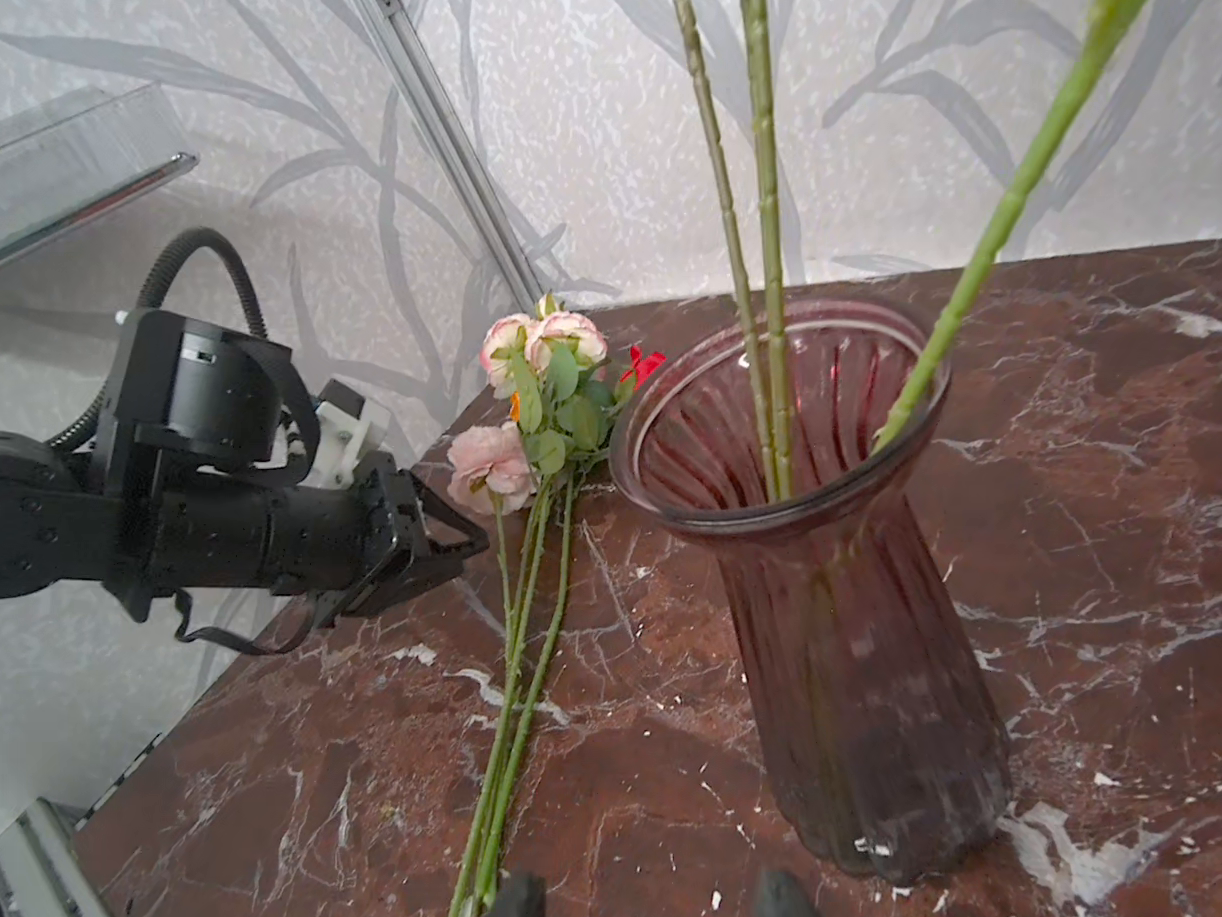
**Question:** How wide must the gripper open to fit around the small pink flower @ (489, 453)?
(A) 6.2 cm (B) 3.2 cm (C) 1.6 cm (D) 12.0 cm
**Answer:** A

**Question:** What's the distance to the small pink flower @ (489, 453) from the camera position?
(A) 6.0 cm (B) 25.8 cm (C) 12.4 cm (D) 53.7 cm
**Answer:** D

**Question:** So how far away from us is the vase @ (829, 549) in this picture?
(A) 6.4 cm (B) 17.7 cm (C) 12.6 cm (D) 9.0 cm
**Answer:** B

